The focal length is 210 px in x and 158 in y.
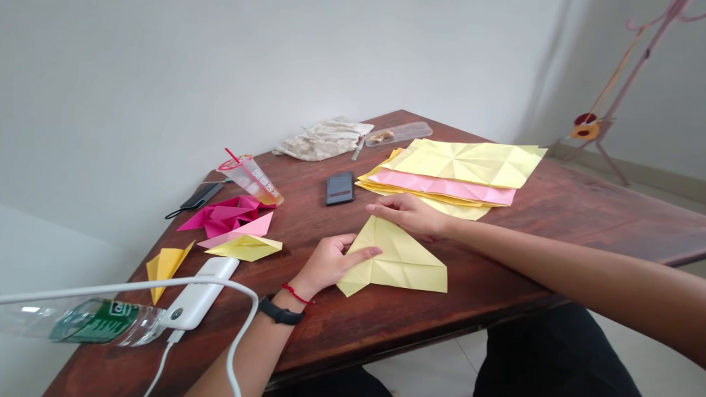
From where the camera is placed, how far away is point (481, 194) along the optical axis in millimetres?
391

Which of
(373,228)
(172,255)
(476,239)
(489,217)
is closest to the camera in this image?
(476,239)

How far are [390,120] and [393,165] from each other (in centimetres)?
41.6

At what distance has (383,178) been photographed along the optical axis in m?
0.510

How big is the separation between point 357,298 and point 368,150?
1.872 ft

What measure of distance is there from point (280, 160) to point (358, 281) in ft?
2.285

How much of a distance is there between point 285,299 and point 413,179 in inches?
14.90

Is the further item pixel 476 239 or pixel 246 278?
pixel 246 278

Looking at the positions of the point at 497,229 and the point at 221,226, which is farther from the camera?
the point at 221,226

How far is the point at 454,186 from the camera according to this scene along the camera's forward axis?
1.393 ft

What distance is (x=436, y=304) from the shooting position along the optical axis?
28.3cm

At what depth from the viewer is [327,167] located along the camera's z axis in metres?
0.670

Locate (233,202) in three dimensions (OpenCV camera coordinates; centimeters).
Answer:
(-33.7, 1.4, 58.7)

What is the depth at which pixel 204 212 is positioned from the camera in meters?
0.574

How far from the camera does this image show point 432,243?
13.75 inches

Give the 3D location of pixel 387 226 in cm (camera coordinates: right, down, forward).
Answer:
(5.3, 5.5, 32.2)

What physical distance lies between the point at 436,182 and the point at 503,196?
12.0cm

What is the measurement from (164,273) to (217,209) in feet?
0.674

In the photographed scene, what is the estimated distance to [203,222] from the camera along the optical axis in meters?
0.566

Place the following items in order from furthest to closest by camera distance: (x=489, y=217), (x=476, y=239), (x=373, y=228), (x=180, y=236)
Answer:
(x=180, y=236), (x=489, y=217), (x=373, y=228), (x=476, y=239)

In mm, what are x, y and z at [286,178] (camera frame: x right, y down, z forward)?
(-216, -90, 681)

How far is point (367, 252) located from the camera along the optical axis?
0.308m
